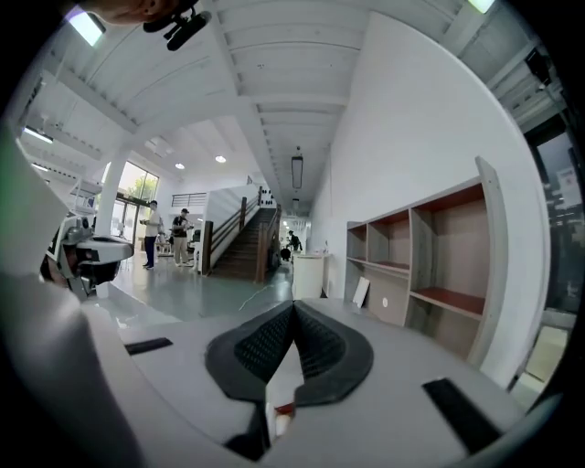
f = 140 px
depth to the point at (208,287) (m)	2.14
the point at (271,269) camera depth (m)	4.31
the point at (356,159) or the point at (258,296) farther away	point at (258,296)
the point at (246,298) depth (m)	1.93
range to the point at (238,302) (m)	1.76
